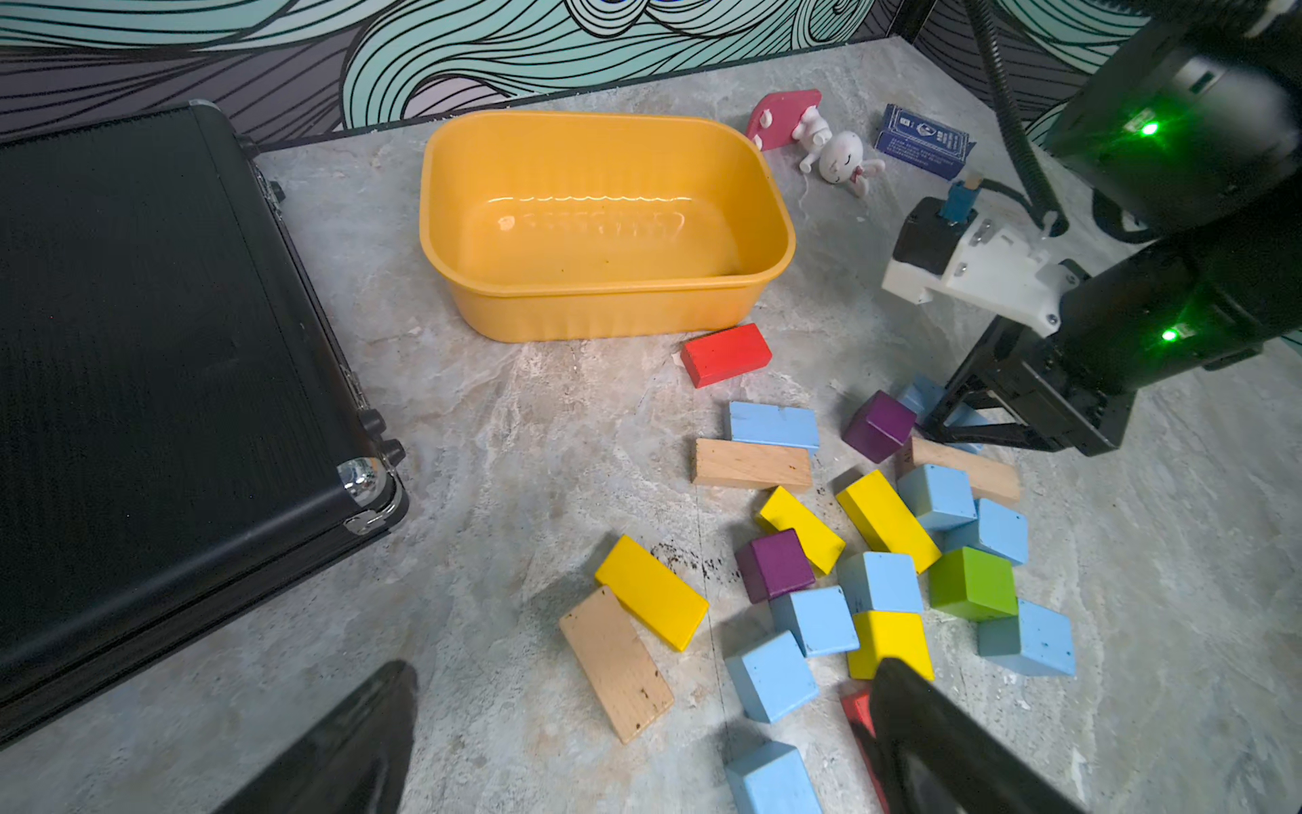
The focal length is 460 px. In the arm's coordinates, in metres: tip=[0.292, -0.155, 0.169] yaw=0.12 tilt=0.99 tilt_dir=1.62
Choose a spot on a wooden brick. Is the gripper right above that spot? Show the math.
Wooden brick: at (616, 662)
Going straight down, the gripper lands at: (608, 684)
Offset right in the picture ≈ 0.004 m
Offset up in the picture ≈ 0.009 m
Picture right, in the arm's axes = (cos(yaw), sin(yaw)) = (cos(0.12), sin(0.12)) = (0.993, 0.120)
Picture up, in the arm's axes = (-sin(yaw), cos(yaw)) = (-0.120, 0.993)
Move = offset right · picture right + offset up · picture up = 0.004 · (0.993, 0.120) + 0.009 · (-0.120, 0.993) = (0.003, 0.009) m
Target = tip + move = (0.292, -0.155) + (0.003, 0.009) = (0.295, -0.146) m
Length of the move = √(0.003² + 0.009²) = 0.009 m
Lined up (within 0.02 m)? 0.009 < 0.02, so yes
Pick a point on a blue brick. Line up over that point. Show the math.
Blue brick: at (774, 424)
Going straight down, the gripper lands at: (608, 684)
Offset right in the picture ≈ 0.106 m
Offset up in the picture ≈ 0.142 m
Picture right, in the arm's axes = (cos(yaw), sin(yaw)) = (cos(0.12), sin(0.12)) = (0.993, 0.120)
Picture up, in the arm's axes = (-sin(yaw), cos(yaw)) = (-0.120, 0.993)
Move = offset right · picture right + offset up · picture up = 0.106 · (0.993, 0.120) + 0.142 · (-0.120, 0.993) = (0.088, 0.154) m
Target = tip + move = (0.292, -0.155) + (0.088, 0.154) = (0.380, -0.001) m
Length of the move = √(0.088² + 0.154²) = 0.177 m
Lined up before the move (within 0.02 m)? 0.177 ≥ 0.02, so no
